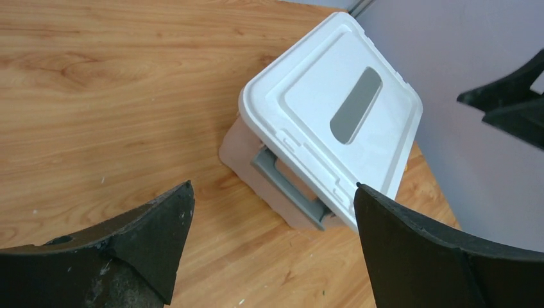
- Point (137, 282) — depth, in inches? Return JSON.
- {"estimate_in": 3.5}
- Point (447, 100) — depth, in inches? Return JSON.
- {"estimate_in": 26.8}
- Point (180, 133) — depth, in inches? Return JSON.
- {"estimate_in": 14.9}
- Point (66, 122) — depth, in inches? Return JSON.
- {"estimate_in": 12.2}
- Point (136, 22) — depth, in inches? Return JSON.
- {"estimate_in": 15.8}
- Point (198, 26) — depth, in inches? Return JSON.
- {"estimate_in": 18.2}
